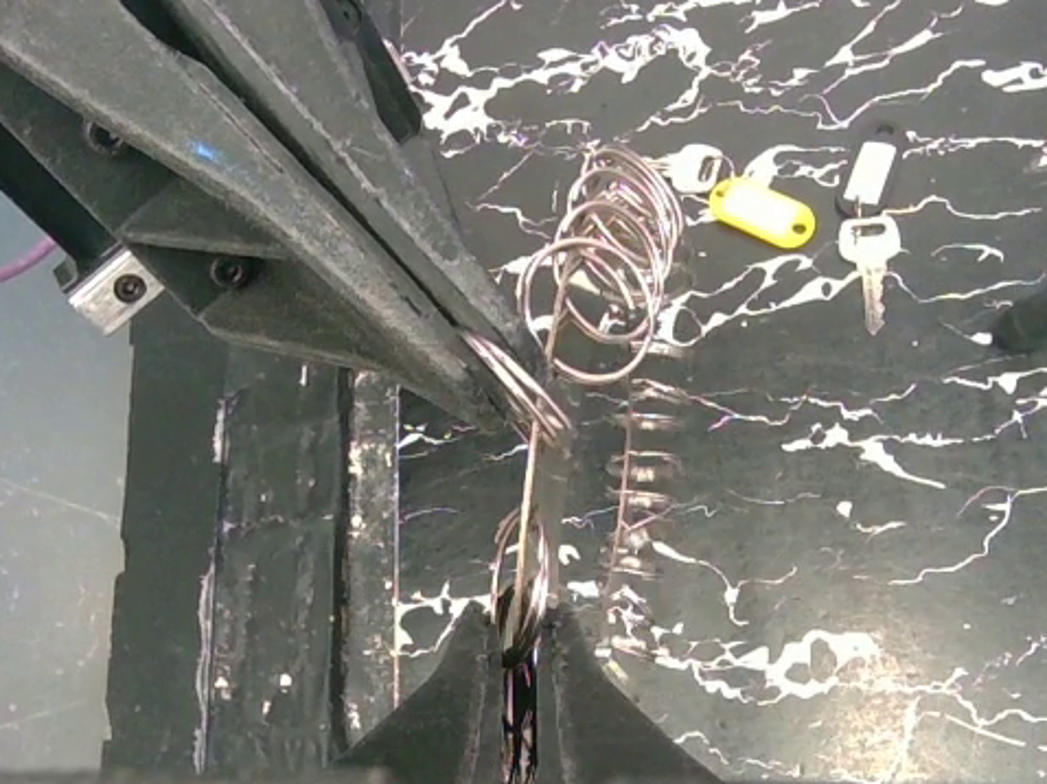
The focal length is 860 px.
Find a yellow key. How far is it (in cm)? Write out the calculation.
Pixel: (743, 204)
Edges: (712, 189), (810, 233)
Size in the image = √((810 - 712)² + (233 - 189)²) = 107 px
Actual size ≈ 4.9 cm
Depth = focal length × actual size / size in the image = 860 × 4.9 / 107 = 39.4 cm
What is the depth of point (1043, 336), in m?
0.331
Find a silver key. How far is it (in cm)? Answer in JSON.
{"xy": [870, 239], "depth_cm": 37.1}
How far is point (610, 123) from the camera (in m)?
0.415
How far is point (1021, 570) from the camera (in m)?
0.329
